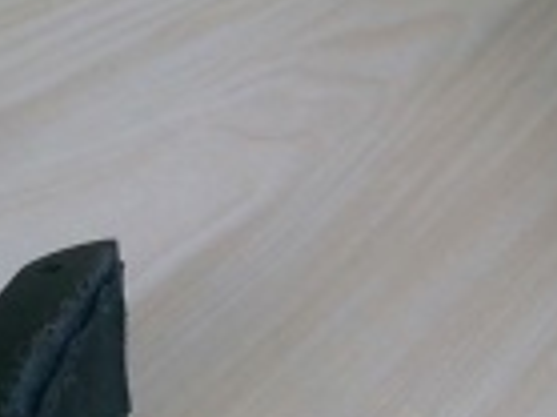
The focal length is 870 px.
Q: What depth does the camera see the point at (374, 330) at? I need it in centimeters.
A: 25.0 cm
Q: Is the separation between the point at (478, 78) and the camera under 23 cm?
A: no
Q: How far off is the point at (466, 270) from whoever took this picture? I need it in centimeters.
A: 27.3 cm
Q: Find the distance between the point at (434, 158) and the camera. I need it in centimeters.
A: 29.2 cm
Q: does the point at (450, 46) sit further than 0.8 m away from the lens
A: no
